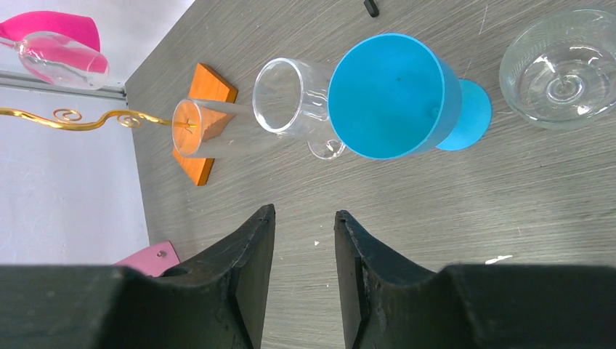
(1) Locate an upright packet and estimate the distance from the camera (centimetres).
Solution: There isn't an upright packet in this view.
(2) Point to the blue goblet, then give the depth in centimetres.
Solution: 393,98, 27.4 cm
